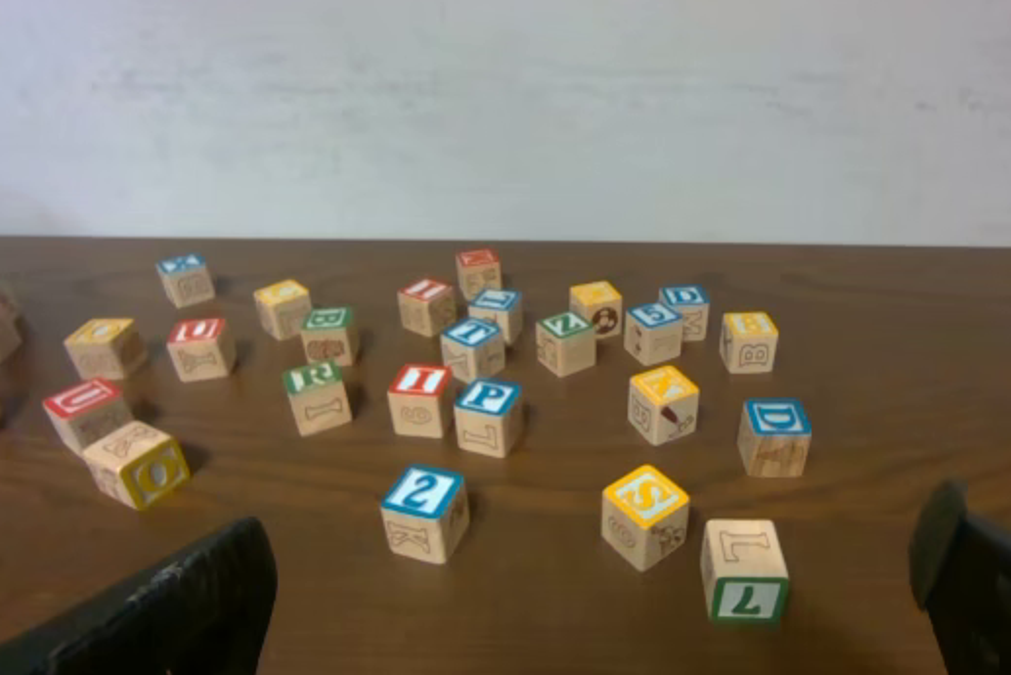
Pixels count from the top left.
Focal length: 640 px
Does the yellow-faced cube near (642, 499) come in wider than 2 centimetres? (Y/N)
Y
What camera-frame translation would place the green-faced cube near (742, 556) exactly where the yellow-faced cube near (642, 499) is (left/right, up/down, forward/back)? Answer in centimeters. A rough figure will do.
left 4 centimetres, up 2 centimetres, forward 2 centimetres
